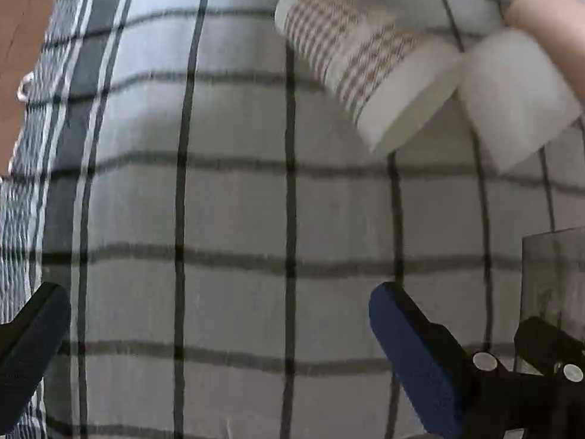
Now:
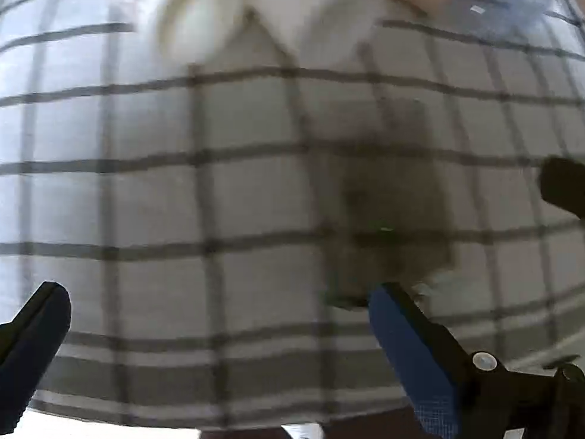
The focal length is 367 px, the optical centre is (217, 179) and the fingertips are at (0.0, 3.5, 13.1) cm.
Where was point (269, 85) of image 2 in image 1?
[466, 186]
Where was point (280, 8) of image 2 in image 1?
[505, 113]
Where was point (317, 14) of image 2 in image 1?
[544, 127]
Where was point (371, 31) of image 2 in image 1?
[559, 133]
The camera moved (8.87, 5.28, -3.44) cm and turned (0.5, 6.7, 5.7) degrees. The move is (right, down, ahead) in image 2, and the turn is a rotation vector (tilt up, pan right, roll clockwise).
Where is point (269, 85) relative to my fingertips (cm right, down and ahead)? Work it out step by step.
In image 1: (466, 186)
Lens distortion: too large to triangulate
Depth by eye ~ 22.8 cm
Right of the camera ~ 3.3 cm
Down from the camera ~ -6.0 cm
Offset = (right, down, depth) - fingertips = (3.3, -6.0, 22.8) - (0.0, 3.5, 13.1) = (3.3, -9.5, 9.7) cm
Between the fingers? no
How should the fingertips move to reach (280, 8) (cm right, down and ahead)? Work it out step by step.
In image 1: (505, 113)
Lens distortion: too large to triangulate
Depth by eye ~ 19.2 cm
Right of the camera ~ 3.6 cm
Down from the camera ~ -9.8 cm
Offset = (right, down, depth) - fingertips = (3.6, -9.8, 19.2) - (0.0, 3.5, 13.1) = (3.6, -13.3, 6.1) cm
Between the fingers? no
